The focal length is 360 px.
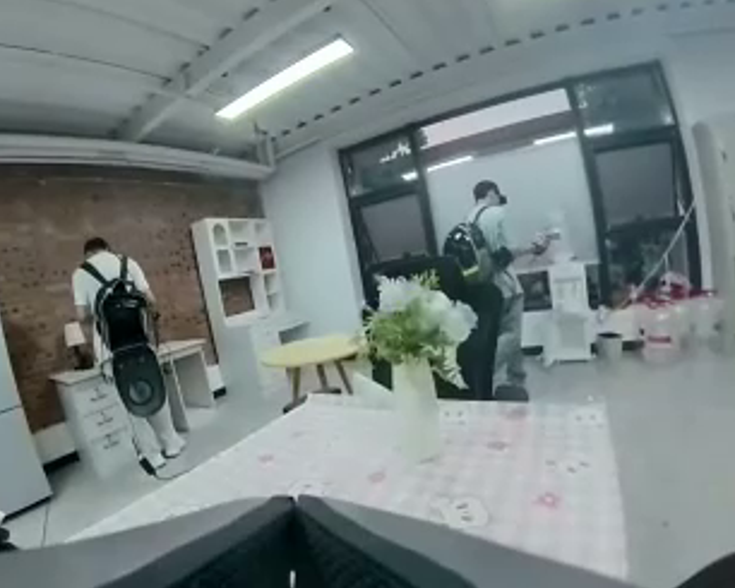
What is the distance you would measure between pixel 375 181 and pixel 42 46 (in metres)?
3.413

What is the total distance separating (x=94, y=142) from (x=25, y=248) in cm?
102.5

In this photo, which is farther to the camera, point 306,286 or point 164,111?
point 306,286

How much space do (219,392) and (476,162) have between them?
3614mm

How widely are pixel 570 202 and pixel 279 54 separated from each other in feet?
9.424

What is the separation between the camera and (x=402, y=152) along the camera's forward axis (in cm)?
400.0

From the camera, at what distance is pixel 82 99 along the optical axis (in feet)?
7.083

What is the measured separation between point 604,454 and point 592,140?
359.2 centimetres

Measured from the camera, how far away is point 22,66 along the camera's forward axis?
1509 millimetres

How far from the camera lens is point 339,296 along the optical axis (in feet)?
13.854

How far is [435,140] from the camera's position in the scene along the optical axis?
3817mm

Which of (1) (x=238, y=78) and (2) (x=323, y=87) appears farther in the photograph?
(2) (x=323, y=87)

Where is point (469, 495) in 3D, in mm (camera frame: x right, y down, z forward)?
(158, 290, 489)

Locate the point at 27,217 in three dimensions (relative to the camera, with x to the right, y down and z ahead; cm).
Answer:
(-260.8, -67.1, 205.8)

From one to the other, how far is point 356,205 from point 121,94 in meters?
2.753

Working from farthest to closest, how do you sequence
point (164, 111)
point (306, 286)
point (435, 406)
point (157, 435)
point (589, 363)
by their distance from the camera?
1. point (306, 286)
2. point (589, 363)
3. point (164, 111)
4. point (157, 435)
5. point (435, 406)

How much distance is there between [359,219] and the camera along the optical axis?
170.74 inches

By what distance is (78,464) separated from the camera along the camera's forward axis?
208.2 centimetres

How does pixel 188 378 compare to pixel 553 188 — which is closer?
pixel 188 378

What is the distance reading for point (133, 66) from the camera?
2.069m

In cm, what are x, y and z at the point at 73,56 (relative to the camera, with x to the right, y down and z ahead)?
(-184.8, -165.4, 168.9)

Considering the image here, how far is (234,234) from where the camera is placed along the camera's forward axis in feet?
12.217

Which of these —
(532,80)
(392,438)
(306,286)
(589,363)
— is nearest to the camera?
(392,438)
